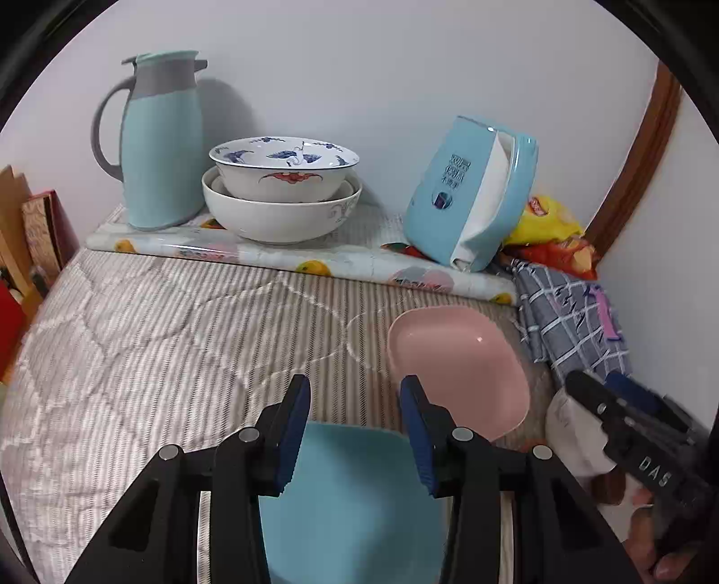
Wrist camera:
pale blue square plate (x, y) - (x=355, y=508)
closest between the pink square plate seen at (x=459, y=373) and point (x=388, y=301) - The pink square plate seen at (x=459, y=373)
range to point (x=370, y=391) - 0.232 meters
